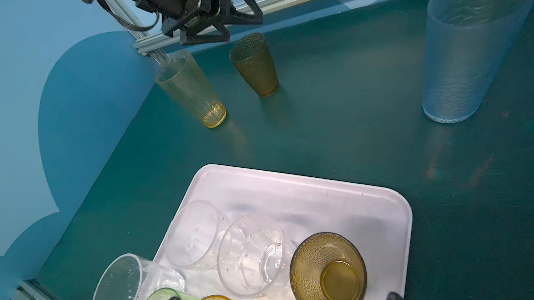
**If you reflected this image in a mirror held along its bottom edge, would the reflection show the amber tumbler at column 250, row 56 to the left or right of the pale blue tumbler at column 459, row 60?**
left

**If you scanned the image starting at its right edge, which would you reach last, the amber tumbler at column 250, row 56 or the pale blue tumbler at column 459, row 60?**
the amber tumbler

